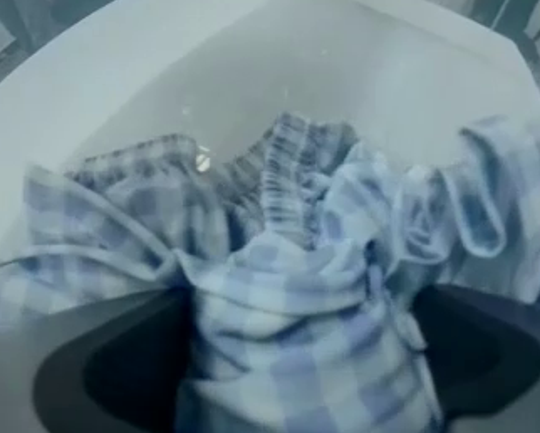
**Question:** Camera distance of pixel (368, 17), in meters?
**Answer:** 0.238 meters

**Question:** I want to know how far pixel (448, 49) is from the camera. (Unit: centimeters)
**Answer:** 22.1 centimeters

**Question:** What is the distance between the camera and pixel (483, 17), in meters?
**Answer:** 0.910 meters

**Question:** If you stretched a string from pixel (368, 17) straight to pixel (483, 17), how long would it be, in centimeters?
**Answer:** 163.7 centimeters

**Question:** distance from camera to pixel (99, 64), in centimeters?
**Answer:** 19.8 centimeters

